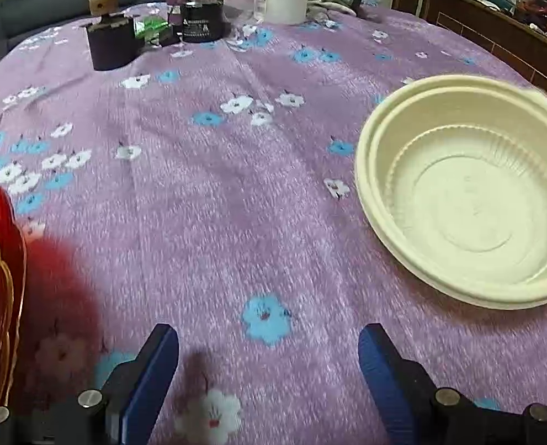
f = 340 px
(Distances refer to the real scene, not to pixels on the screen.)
Between the spot at (69, 99) and the spot at (291, 57), the distance is 10 inches.
Between the spot at (291, 57) and the spot at (69, 99), the one that comes first in depth is the spot at (69, 99).
As far as I can tell, the spot at (259, 264) is 7 inches from the camera.
The extra depth of the spot at (139, 254) over the spot at (462, 411) is 4 inches.
Looking at the spot at (359, 231) and the spot at (119, 348), the camera sits closer to the spot at (119, 348).
The spot at (462, 411) and the spot at (259, 264) are 5 inches apart.
